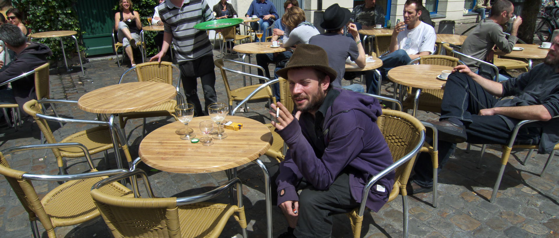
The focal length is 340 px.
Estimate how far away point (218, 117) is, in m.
2.510
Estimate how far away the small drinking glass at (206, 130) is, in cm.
242.4
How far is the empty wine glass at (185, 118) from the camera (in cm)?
252.5
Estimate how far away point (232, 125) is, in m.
2.555
